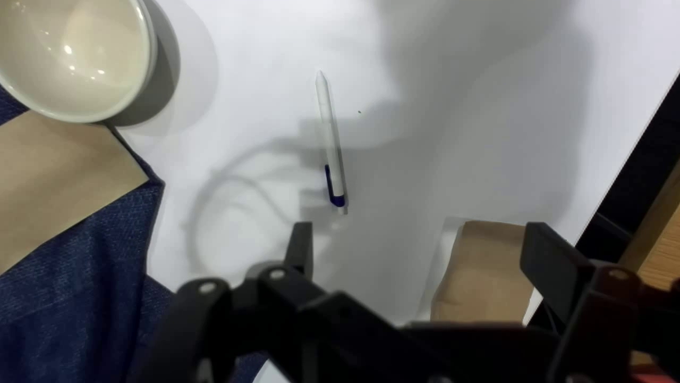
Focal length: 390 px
> For this image, determine the depth of the pen at (331, 140). Round it.
roughly 0.38 meters
> Seen from the camera, which is farther off, the spot at (604, 16) or the spot at (524, 300)?
the spot at (524, 300)
> Need to know the nearer one: the spot at (141, 193) or the spot at (298, 229).
the spot at (298, 229)
> I want to know how far the spot at (65, 238) is from the camera. Round it.
roughly 0.39 meters
> Depth of the spot at (492, 224) from the viewer? Round it.
roughly 0.42 meters
